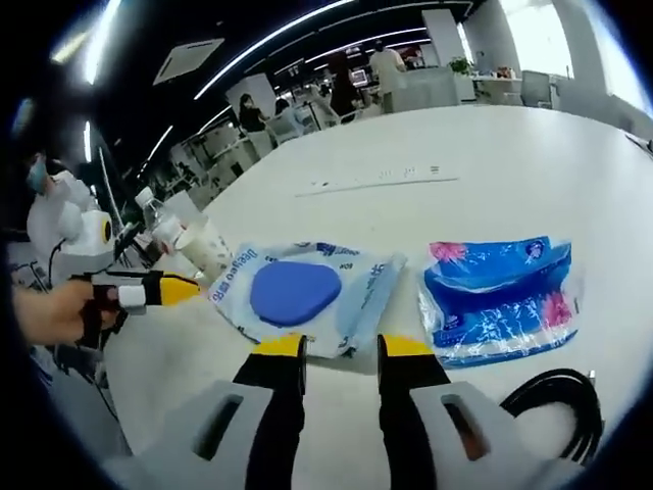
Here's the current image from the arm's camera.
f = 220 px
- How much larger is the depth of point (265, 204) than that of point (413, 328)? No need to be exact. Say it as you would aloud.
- Twenty-nine centimetres.
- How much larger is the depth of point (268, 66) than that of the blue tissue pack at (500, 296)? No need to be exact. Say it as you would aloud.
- Three hundred seventy-two centimetres.
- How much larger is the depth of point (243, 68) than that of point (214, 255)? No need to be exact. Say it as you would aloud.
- Three hundred thirty-five centimetres.
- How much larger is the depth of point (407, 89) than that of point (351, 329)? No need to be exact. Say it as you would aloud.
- Ninety-nine centimetres.
